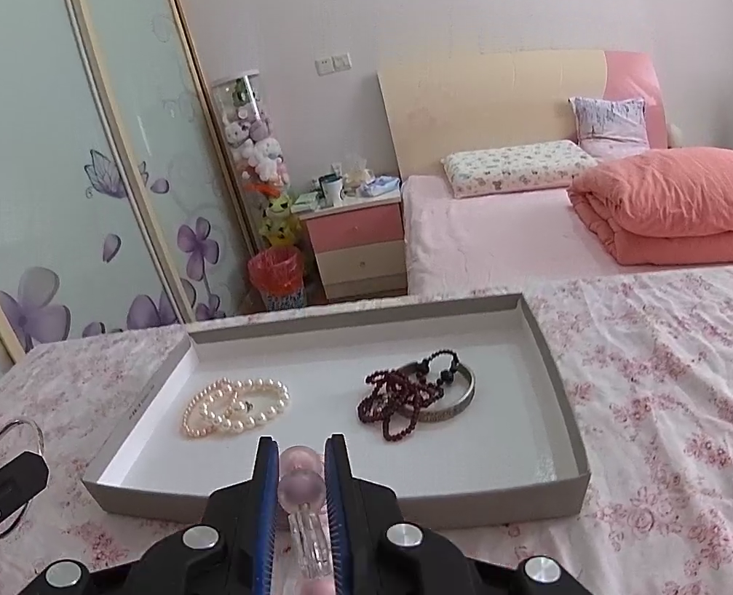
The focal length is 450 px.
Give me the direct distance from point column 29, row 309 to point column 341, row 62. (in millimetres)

Just about 1774 millimetres.

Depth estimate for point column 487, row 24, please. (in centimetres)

About 185.6 centimetres from the camera.

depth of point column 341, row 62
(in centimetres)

Around 201.0 centimetres.

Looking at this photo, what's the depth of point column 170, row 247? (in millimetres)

1643 millimetres.

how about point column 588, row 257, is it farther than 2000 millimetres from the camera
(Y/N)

N

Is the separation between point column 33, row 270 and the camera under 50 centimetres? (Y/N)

N

